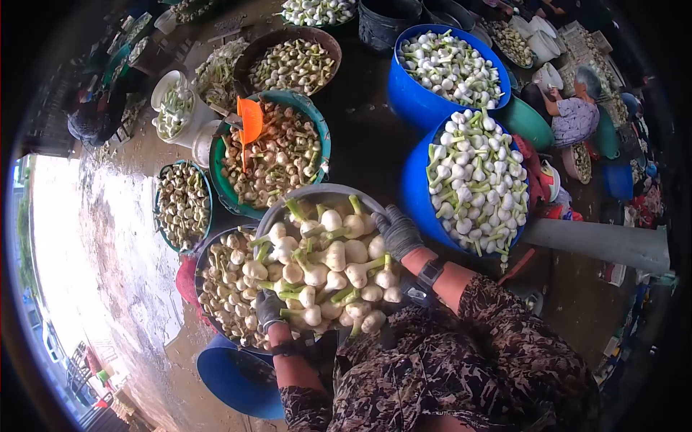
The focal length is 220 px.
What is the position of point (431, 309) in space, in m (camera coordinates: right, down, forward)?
(0.236, 0.253, 0.561)

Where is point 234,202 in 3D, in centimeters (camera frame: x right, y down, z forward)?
(-45.8, -7.0, 81.4)

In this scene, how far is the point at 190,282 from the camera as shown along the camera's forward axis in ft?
3.36

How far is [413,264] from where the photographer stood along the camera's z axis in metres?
0.41

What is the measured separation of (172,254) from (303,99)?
1387 millimetres

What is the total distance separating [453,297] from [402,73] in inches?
34.90

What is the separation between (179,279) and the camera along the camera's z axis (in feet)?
3.45

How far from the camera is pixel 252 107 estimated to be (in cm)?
69.6

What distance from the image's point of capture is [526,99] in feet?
3.01

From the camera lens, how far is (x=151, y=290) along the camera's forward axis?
1.29 meters

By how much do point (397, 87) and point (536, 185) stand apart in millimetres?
830

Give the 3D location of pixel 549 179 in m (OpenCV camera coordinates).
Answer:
(1.085, -0.218, 0.800)

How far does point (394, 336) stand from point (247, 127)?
2.683 feet

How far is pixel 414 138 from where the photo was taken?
1087 millimetres

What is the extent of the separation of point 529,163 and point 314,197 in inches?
42.03

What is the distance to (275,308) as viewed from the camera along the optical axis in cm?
44.9

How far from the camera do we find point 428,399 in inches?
6.47

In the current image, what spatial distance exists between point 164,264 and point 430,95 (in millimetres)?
2001
